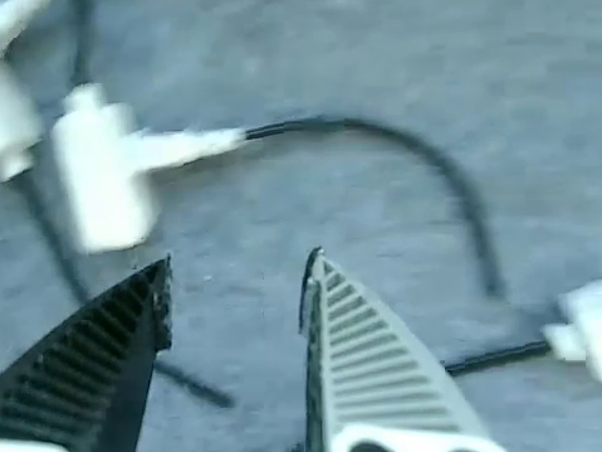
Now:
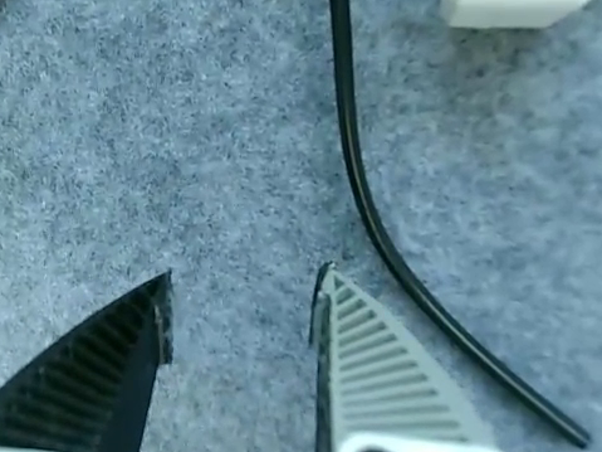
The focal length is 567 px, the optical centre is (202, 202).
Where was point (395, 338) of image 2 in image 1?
on the gripper
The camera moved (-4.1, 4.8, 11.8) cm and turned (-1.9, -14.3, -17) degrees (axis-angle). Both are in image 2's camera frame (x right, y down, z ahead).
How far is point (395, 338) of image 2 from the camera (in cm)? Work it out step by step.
Same point in image 1: it moves with the camera, so can't triangulate
Depth ≈ 10.0 cm
